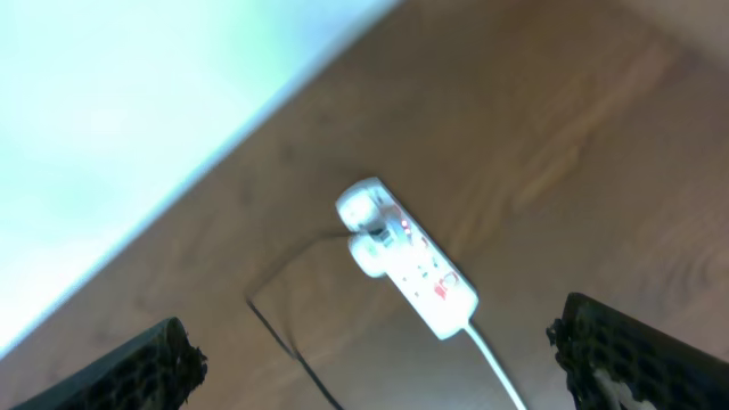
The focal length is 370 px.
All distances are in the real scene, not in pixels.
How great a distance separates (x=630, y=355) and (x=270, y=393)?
51.0 cm

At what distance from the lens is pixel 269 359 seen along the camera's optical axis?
1.644 ft

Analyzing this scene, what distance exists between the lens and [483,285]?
0.443 meters

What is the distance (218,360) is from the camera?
1.715 feet

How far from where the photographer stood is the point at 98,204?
51.8 centimetres

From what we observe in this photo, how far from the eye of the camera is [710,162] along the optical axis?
0.401 meters

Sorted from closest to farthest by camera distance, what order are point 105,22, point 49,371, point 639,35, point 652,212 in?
point 105,22, point 652,212, point 639,35, point 49,371

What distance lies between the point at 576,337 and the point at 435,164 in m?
0.424

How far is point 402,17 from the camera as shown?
549 millimetres

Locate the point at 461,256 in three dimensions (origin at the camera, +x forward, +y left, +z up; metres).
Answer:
(0.458, -0.125, -0.066)

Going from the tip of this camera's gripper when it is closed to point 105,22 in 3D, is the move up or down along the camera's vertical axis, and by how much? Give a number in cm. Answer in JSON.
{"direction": "up", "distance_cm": 20.9}

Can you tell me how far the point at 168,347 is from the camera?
0.088 meters

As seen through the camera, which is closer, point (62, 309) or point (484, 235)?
point (484, 235)

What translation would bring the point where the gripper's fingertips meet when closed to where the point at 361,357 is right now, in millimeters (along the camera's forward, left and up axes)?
(372, -1, -160)

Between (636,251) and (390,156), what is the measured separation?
0.308 metres

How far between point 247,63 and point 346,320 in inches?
14.28

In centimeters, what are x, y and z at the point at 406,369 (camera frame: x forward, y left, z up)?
(44.8, -5.5, -20.2)

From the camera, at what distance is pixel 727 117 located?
0.406 m

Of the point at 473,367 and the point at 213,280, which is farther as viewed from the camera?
the point at 213,280

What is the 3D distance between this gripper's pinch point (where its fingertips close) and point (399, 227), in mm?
344

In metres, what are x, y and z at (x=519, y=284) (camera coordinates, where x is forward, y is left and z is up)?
(0.432, -0.186, -0.095)

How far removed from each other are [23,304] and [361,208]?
57.2 cm

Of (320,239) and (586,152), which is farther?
(320,239)

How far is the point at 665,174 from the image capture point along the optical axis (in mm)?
411

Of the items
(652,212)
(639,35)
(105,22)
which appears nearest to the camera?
(105,22)

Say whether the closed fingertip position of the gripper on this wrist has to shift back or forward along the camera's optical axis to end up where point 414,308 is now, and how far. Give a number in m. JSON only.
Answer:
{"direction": "forward", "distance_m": 0.365}

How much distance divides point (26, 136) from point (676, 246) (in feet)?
2.315
